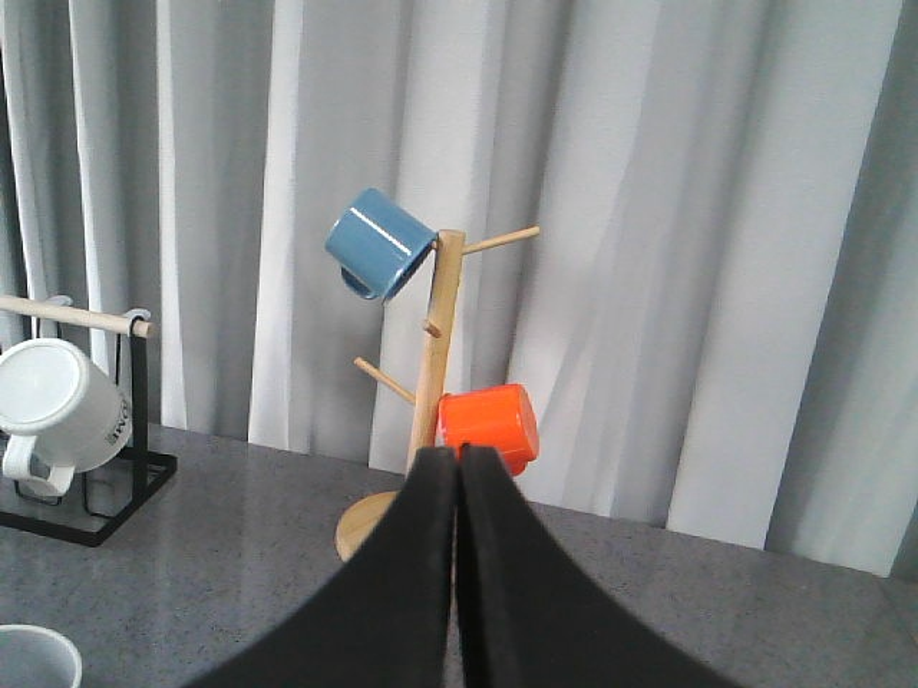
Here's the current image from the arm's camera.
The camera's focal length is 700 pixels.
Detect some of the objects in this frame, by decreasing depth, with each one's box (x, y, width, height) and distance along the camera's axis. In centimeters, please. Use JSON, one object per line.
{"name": "black metal rack", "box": [0, 317, 178, 231], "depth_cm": 68.8}
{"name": "white curtain", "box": [0, 0, 918, 575], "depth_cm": 65.2}
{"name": "wooden mug tree", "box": [336, 226, 203, 334], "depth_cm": 64.7}
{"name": "red mug", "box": [437, 384, 102, 92], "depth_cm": 57.3}
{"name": "blue mug", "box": [326, 188, 110, 113], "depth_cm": 54.7}
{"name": "white mug", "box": [0, 338, 132, 159], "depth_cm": 52.5}

